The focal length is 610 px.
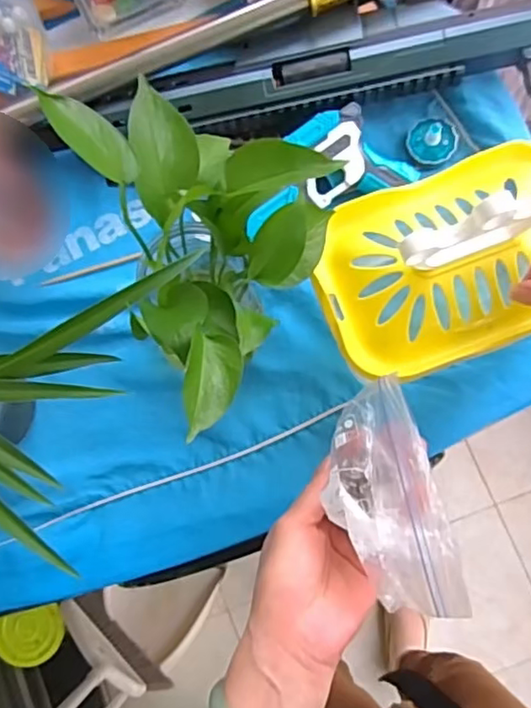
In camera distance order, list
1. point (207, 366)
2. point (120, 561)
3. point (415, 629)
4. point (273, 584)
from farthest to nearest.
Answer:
point (415, 629)
point (120, 561)
point (273, 584)
point (207, 366)

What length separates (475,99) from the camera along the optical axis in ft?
1.714

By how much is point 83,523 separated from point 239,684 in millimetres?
199

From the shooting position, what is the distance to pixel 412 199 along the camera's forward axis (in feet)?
1.378

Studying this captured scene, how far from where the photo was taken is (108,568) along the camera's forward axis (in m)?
0.460

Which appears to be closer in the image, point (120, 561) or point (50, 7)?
point (120, 561)

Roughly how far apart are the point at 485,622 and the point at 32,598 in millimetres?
1069

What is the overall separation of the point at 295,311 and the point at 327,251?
10.6 centimetres

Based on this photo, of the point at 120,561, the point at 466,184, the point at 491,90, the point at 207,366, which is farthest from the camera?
the point at 491,90

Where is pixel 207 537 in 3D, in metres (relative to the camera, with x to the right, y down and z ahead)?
(-0.046, 0.143, 0.466)

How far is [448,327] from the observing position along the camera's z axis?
0.393 metres

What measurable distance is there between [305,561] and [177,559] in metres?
0.146

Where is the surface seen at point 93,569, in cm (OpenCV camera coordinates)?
(-13.3, 16.7, 46.0)

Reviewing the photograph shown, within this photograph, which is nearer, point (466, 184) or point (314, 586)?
point (314, 586)

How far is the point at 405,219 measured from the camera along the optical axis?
1.359 ft

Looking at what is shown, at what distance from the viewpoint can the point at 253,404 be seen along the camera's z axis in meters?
0.496

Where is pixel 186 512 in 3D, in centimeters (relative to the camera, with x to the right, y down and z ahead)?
(-6.3, 12.5, 47.3)

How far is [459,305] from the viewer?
0.391 metres

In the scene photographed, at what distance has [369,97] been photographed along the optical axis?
0.506m

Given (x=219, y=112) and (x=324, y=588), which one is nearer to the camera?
(x=324, y=588)

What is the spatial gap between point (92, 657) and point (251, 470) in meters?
0.723

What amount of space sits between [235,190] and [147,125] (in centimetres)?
6.7

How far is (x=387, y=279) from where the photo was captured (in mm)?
396
